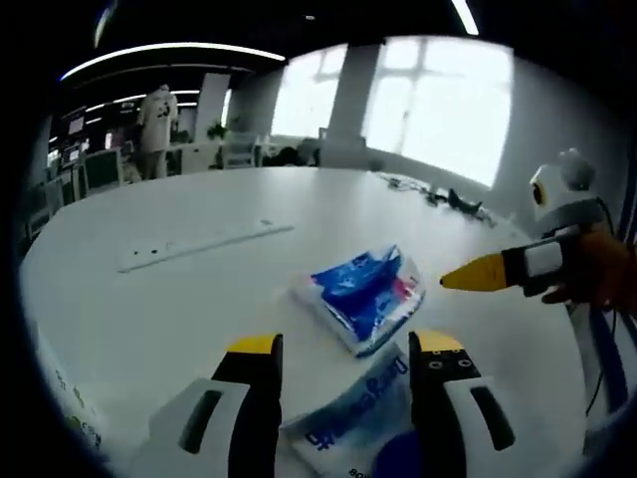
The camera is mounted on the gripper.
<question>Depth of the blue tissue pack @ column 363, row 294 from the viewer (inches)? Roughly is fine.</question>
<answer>approximately 8 in</answer>
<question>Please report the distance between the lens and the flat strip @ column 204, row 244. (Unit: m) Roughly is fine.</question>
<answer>approximately 0.26 m</answer>
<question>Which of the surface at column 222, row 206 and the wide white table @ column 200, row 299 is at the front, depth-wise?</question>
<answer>the wide white table @ column 200, row 299</answer>
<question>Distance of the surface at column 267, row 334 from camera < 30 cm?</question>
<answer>yes</answer>
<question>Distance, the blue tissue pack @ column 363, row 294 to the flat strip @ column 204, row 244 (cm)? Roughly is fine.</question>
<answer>approximately 23 cm</answer>
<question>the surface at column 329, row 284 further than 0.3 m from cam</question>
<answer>no</answer>
